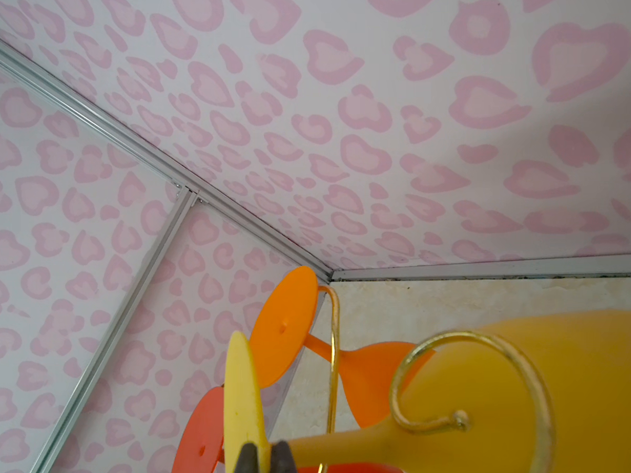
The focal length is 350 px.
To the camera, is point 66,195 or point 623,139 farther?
point 66,195

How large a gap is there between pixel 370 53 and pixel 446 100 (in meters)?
0.09

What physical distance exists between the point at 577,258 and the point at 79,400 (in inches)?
32.22

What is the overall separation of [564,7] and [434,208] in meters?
0.27

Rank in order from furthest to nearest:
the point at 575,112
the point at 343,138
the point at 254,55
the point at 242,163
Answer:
the point at 242,163
the point at 343,138
the point at 254,55
the point at 575,112

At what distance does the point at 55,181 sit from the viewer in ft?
2.09

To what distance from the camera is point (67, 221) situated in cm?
64.1

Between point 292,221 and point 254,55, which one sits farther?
point 292,221

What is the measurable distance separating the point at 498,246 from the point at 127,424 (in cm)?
74.1

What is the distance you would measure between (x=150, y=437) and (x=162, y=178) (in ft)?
1.72

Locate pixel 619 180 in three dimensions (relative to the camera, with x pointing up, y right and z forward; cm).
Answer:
(4.7, 27.5, 37.9)

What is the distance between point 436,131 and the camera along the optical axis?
411mm

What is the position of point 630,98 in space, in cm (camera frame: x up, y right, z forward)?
(9.6, 23.2, 31.5)

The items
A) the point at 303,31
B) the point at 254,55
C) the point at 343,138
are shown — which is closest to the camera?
the point at 303,31

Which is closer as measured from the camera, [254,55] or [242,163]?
[254,55]

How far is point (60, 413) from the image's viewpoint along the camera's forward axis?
60.0cm

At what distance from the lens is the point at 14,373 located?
0.57 m

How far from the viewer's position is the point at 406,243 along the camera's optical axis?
0.64 metres

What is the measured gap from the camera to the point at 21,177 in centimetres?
60.7

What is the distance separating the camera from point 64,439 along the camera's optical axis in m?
0.58

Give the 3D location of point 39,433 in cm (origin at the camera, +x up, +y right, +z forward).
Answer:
(-35.2, -52.6, 57.8)

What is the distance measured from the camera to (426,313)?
59.7cm

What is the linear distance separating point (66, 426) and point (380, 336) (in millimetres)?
608
